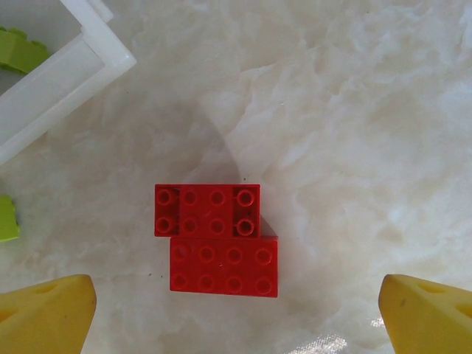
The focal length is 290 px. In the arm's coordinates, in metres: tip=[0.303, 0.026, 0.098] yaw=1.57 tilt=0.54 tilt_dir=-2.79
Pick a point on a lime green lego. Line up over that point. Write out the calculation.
Lime green lego: at (9, 226)
Spot straight below the gripper: (262, 250)
Gap right in the picture ≈ -0.179 m
Gap up in the picture ≈ 0.010 m
Picture right, in the arm's axes = (cos(yaw), sin(yaw)) = (cos(1.57), sin(1.57)) = (0.001, 1.000)
Picture up, in the arm's axes = (-sin(yaw), cos(yaw)) = (-1.000, 0.001)
Move = gap right × picture right + gap up × picture up = -0.179 × (0.001, 1.000) + 0.010 × (-1.000, 0.001) = (-0.010, -0.179) m
Goal = tip + move = (0.303, 0.026) + (-0.010, -0.179) = (0.293, -0.153) m
Distance to move = √((-0.010)² + (-0.179)²) = 0.179 m
Lined up already (within 0.02 m)? 0.179 ≥ 0.02, so no
